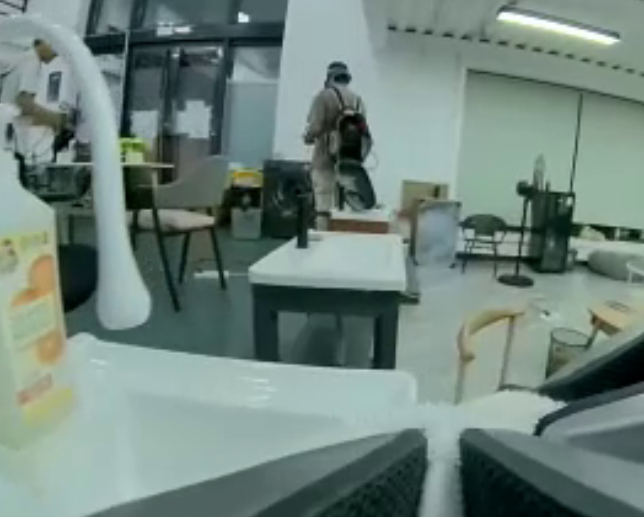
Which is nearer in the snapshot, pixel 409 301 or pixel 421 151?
pixel 409 301

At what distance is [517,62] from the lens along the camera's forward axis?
402.6 centimetres

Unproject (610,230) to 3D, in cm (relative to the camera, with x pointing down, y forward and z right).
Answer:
(-41.9, 433.4, 414.6)

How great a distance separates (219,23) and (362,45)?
2050 millimetres

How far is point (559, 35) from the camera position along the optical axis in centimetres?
332.3

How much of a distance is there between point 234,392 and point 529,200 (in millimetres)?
4025

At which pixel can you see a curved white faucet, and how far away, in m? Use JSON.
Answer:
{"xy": [104, 168], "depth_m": 0.193}

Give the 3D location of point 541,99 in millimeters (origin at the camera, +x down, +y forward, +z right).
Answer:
(-2187, 4154, 2840)

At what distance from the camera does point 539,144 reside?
4.288 m

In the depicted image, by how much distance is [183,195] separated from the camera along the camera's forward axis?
74.13 inches

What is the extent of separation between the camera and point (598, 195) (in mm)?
4281

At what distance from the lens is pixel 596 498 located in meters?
0.051

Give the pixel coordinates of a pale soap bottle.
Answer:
[13, 321]

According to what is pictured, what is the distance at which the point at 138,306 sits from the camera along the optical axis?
209 mm

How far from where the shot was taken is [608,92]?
12.618 feet

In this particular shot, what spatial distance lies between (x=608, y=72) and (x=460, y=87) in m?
2.217

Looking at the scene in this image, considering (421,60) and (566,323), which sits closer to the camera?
(566,323)

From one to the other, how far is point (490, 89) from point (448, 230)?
204.1cm

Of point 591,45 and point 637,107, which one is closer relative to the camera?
point 591,45
